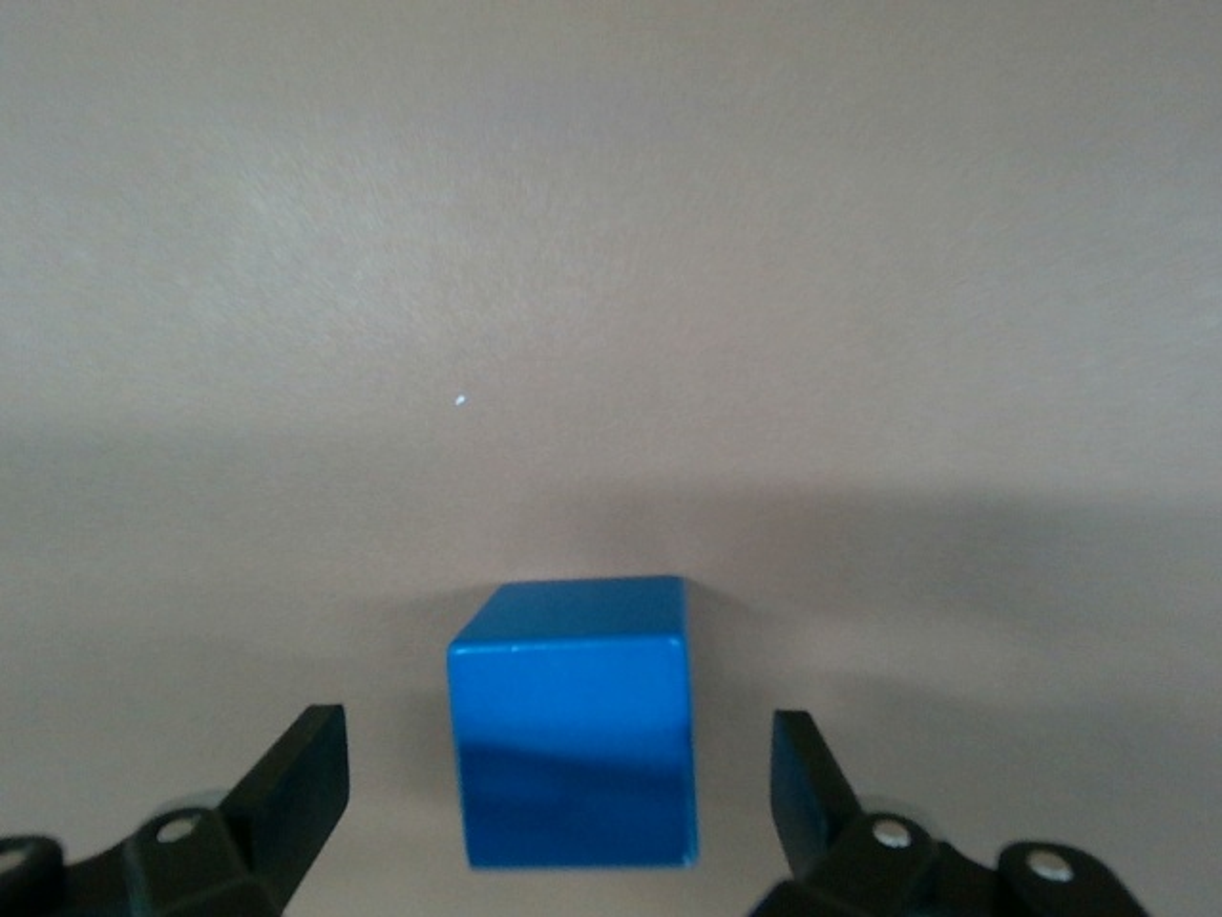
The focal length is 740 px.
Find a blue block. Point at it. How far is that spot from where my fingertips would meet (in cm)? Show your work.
Where the fingertips would meet: at (567, 730), depth: about 16.4 cm
Blue block: at (569, 686), depth: about 14.2 cm
Forward = object depth - fingertip depth = 14.2 - 16.4 = -2.2 cm
Right of the fingertips: about 0.2 cm
Down from the fingertips: about -1.6 cm
Total distance = sqrt(forward^2 + right^2 + down^2) = sqrt((-2.2)^2 + 0.2^2 + (-1.6)^2) = 2.7 cm
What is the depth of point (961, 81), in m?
0.176
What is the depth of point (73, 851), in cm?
21.0
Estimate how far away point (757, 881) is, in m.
0.197
